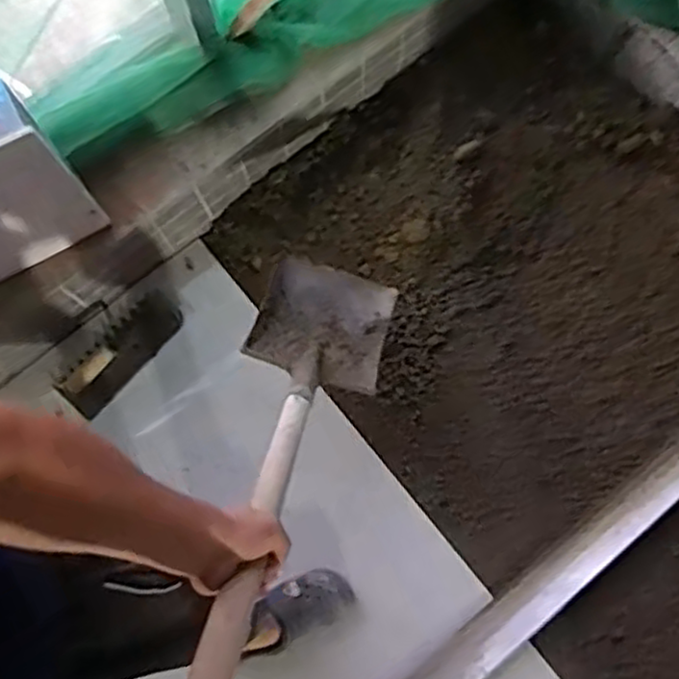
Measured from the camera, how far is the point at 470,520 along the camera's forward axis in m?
1.39

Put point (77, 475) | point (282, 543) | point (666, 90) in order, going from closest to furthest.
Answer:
point (77, 475)
point (282, 543)
point (666, 90)

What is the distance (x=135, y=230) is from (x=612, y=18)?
1003 mm

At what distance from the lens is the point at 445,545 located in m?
1.38

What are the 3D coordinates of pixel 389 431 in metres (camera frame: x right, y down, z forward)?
(0.097, 0.180, 1.424)

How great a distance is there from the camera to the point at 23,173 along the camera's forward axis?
1075mm

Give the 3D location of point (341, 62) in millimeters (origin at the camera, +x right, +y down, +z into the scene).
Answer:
(5, -523, 1380)

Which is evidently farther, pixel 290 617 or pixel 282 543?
pixel 290 617

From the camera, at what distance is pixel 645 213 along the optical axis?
1498 millimetres

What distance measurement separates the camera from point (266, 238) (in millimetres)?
1448

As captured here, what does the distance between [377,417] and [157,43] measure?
779 millimetres

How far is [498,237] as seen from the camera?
148.7 centimetres

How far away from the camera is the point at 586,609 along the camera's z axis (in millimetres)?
1374

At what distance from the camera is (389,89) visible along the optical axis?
1.54 m

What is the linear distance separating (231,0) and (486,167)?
0.58m

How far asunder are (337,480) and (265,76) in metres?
0.77

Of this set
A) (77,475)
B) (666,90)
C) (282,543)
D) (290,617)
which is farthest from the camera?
(666,90)

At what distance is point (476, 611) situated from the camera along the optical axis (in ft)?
4.37

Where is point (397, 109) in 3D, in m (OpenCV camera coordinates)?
(0.121, -0.480, 1.522)

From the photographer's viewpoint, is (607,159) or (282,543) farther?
(607,159)

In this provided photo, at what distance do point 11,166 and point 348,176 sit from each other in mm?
667

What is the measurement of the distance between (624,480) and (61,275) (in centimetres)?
111.8
